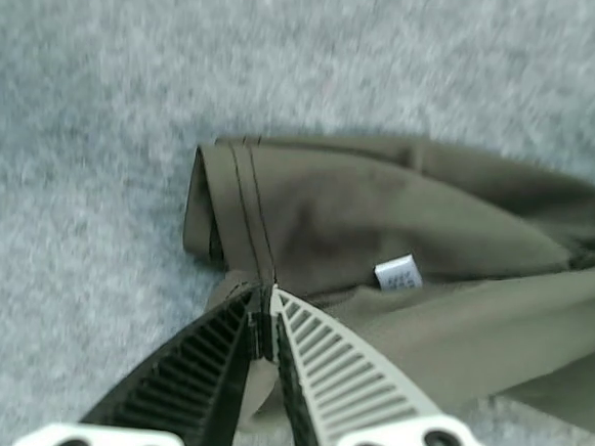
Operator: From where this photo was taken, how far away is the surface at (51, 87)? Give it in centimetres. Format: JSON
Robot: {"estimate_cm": 18.8}
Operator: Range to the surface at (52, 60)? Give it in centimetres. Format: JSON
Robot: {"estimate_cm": 18.7}
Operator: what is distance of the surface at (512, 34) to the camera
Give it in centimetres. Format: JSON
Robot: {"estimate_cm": 20.8}
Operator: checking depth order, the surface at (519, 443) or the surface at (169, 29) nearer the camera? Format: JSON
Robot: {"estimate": "surface at (169, 29)"}
